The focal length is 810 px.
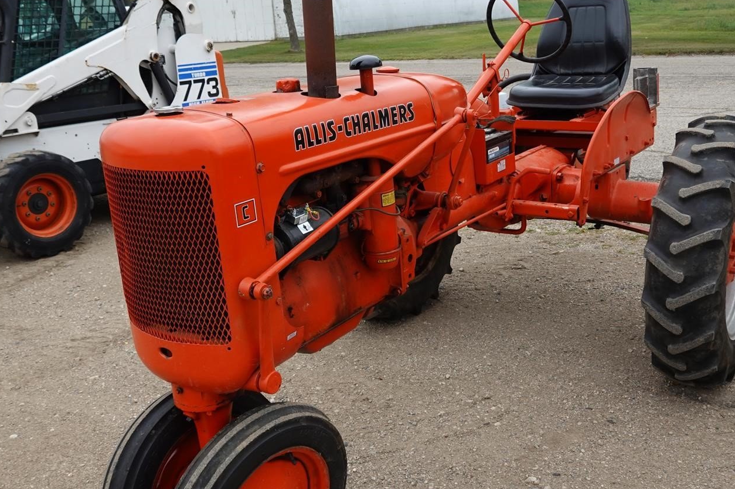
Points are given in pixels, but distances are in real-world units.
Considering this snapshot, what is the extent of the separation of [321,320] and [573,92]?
7.54 feet

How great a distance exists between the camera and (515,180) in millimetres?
4034

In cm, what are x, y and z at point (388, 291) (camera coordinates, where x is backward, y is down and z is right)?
(-324, 19, 9)

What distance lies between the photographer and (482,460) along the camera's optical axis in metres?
3.31

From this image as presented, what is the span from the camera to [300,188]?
9.00 feet

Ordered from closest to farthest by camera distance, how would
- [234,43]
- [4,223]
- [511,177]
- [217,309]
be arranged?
[217,309], [511,177], [4,223], [234,43]

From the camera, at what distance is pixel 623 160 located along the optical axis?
4455 mm

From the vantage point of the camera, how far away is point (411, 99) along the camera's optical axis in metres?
3.17

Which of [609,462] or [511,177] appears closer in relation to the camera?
[609,462]

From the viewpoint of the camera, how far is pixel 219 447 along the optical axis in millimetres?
2358

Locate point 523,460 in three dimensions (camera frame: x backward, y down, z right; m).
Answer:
(-3.28, 0.87, 0.63)

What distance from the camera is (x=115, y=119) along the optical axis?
7.56m

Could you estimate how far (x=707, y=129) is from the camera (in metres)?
3.82

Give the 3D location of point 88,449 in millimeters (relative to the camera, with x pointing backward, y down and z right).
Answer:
(-3684, 910, -1239)

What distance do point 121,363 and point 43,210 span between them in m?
2.75

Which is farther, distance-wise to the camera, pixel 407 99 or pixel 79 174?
pixel 79 174

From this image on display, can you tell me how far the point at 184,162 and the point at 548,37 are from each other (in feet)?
9.91

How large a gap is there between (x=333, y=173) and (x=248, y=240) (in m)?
0.51

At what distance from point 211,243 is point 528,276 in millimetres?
3273

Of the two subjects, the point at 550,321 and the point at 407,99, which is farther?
the point at 550,321

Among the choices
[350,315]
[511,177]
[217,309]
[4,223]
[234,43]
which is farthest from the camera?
[234,43]

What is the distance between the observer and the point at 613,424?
11.4 ft

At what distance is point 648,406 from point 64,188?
204 inches
